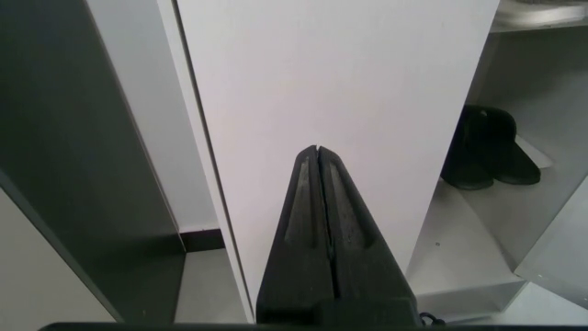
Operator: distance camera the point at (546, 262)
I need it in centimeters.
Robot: 51.3 cm
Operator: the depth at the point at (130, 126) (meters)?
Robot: 0.574 m
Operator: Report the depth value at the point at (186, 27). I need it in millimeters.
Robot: 233 mm
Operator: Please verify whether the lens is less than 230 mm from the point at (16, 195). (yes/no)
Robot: No
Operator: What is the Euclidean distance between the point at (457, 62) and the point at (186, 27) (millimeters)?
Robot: 242 mm
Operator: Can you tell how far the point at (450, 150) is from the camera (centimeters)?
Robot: 49.2 cm
